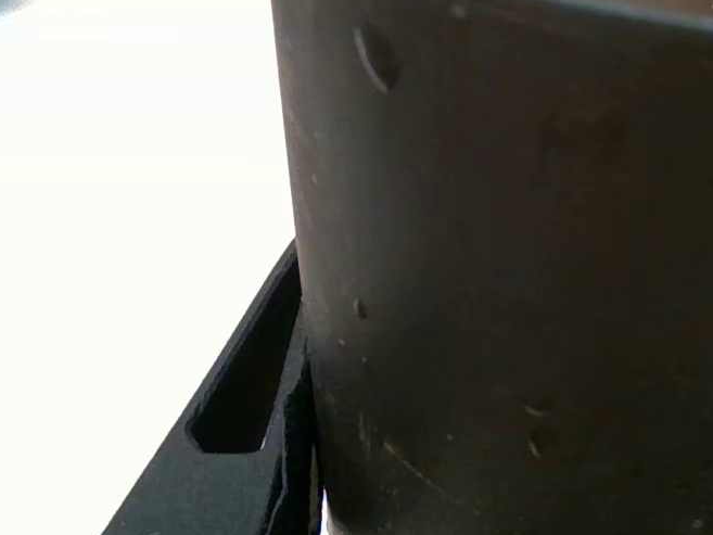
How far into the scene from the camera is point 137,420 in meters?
0.340

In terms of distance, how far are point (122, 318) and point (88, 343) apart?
0.073ft

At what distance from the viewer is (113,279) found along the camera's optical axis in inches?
16.65

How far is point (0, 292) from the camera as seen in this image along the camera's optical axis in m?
0.413

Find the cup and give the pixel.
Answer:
(631,247)

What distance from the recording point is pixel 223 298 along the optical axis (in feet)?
1.335

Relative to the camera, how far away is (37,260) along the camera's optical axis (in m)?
0.436

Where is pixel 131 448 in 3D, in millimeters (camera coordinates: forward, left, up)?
(328, 97, -80)

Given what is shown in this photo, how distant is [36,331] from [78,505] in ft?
0.382

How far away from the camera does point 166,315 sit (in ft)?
1.308

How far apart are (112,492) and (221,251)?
0.167 m

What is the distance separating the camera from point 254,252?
44.0cm

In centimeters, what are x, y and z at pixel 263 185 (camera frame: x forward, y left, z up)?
(49.4, 6.1, 5.6)

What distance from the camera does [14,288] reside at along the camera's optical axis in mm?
416
